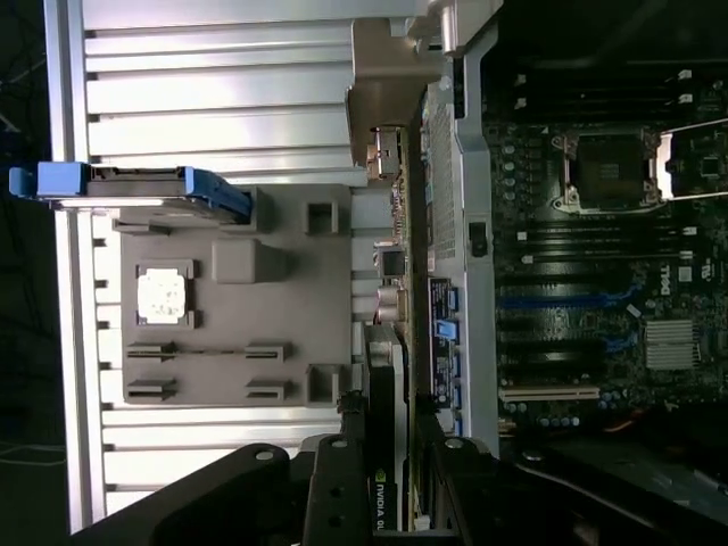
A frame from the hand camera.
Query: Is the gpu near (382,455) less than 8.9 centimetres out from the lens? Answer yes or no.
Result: no
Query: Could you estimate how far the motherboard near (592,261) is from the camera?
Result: 40.2 centimetres
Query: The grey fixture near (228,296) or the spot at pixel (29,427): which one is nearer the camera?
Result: the grey fixture near (228,296)
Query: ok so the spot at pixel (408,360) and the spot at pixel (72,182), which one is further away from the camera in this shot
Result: the spot at pixel (72,182)
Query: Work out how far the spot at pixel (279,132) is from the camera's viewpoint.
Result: 42.4 centimetres
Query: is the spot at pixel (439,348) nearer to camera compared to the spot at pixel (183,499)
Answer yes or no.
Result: no
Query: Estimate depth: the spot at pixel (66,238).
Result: 42.8 centimetres
